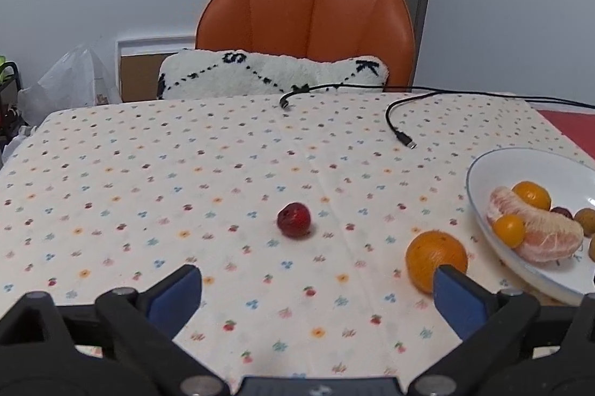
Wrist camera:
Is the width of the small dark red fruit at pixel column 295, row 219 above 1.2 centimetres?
Yes.
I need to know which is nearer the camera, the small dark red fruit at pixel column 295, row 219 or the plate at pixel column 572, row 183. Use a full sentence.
The small dark red fruit at pixel column 295, row 219 and the plate at pixel column 572, row 183 differ in depth, and the closer of them is the small dark red fruit.
